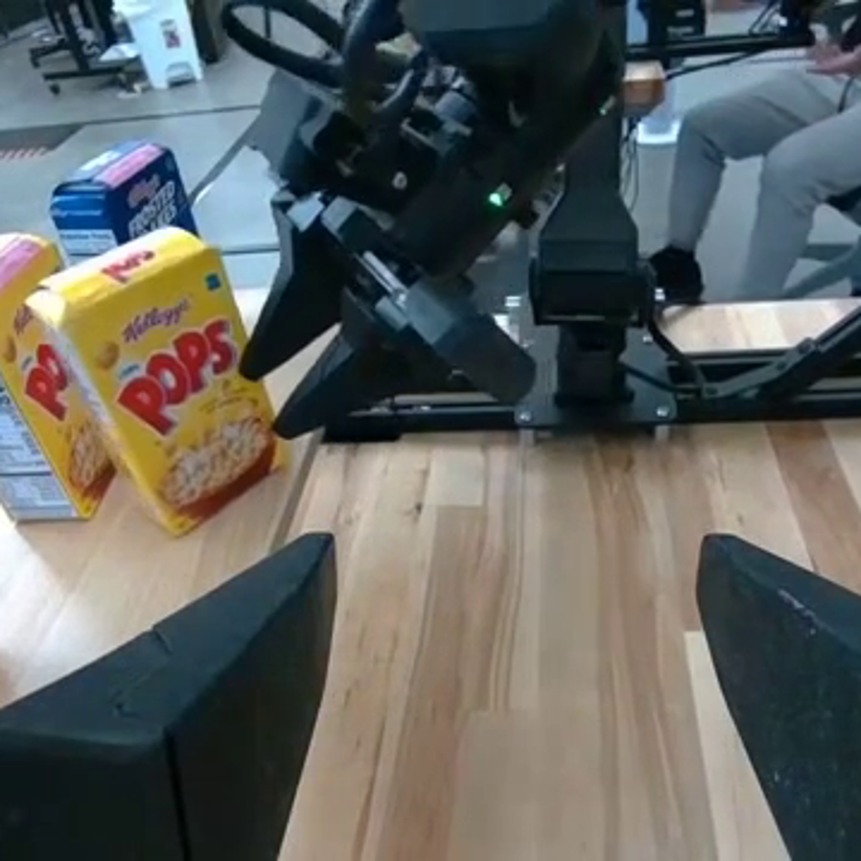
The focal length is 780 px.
For a person standing where the camera is and facing the same way, which hand, left or right, is nearer to the yellow cereal box at (135, 309)?
left

If you were moving the blue cereal box at (120, 199) instead, would you move it right or left, as the camera sees it, to put it dead centre?
right

